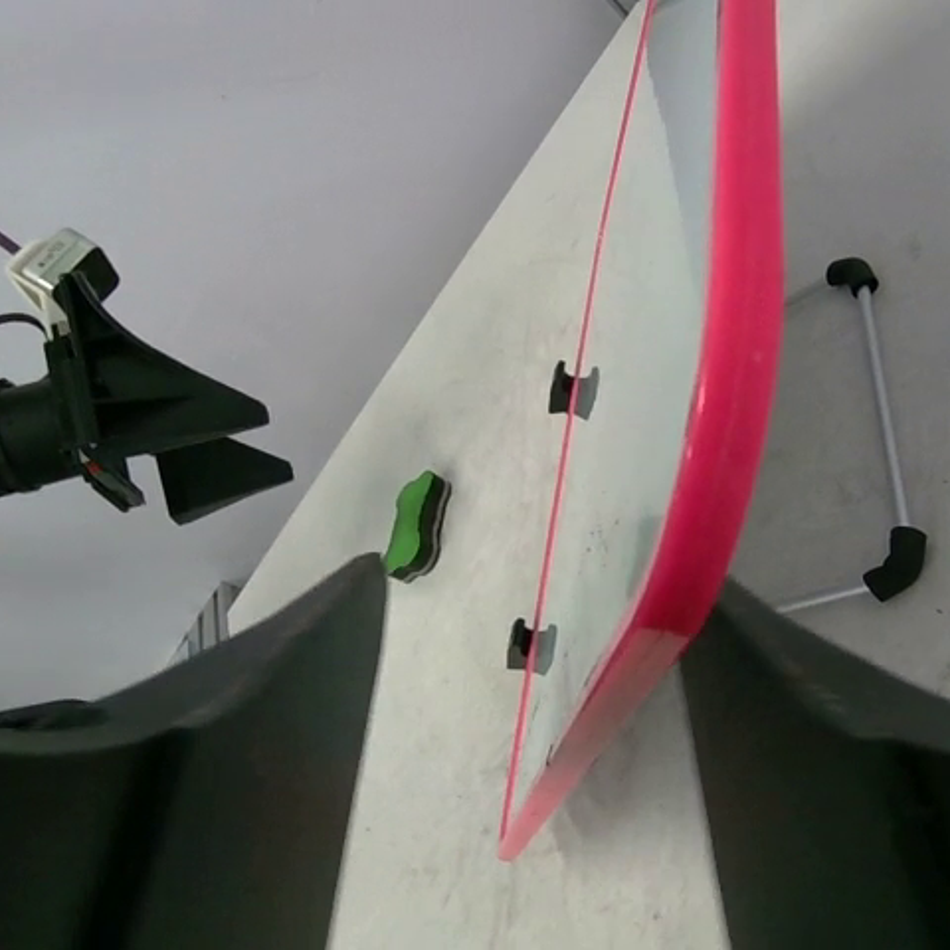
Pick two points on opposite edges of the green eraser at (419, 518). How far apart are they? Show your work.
Physical span ≈ 7.5 cm
Opposite edges: (406, 581), (429, 471)
Apparent span = √((429 - 406)² + (581 - 471)²) = 112 px
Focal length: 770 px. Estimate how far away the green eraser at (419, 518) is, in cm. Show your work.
Depth = focal length × physical span / apparent span = 770 × 7.5 / 112 = 51.6 cm
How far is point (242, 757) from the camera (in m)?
0.075
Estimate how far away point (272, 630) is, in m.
0.102
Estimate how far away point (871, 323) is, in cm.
30.5
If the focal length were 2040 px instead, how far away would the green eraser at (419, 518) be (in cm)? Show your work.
Depth = focal length × physical span / apparent span = 2040 × 7.5 / 112 = 136.6 cm
